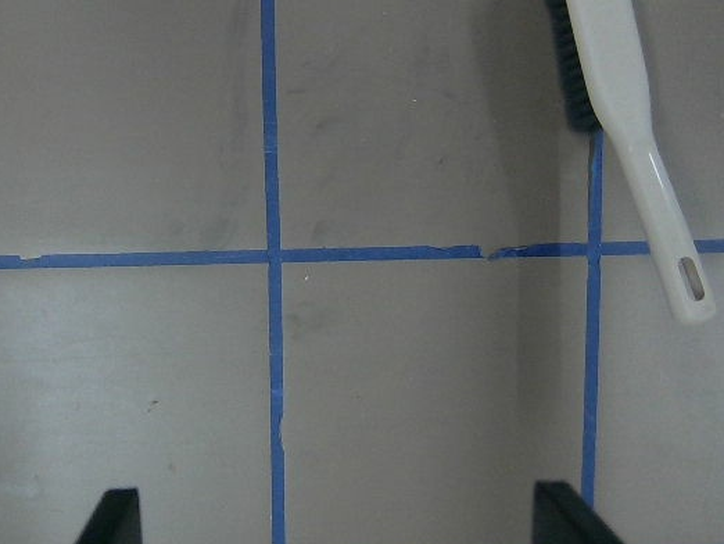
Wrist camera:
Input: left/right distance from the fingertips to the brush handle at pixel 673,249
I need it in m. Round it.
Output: 0.23 metres to the right.
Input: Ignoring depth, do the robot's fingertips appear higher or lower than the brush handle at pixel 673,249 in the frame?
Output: Lower.
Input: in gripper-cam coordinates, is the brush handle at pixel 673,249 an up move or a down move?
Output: Up.
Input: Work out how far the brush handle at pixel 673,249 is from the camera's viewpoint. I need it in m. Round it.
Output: About 0.40 metres.
